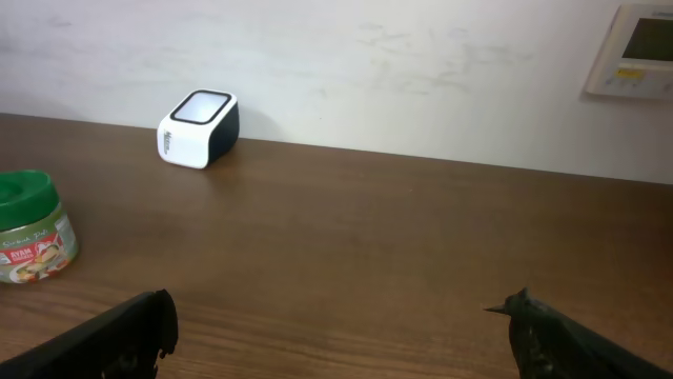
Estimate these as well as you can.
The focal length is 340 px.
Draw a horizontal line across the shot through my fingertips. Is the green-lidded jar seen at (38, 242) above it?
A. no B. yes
B
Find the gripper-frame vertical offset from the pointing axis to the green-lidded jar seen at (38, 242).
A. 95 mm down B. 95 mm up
A
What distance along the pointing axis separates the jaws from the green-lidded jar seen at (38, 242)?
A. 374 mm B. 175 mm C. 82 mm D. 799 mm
B
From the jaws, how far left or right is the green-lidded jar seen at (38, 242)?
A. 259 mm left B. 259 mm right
A
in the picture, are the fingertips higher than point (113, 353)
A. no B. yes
B
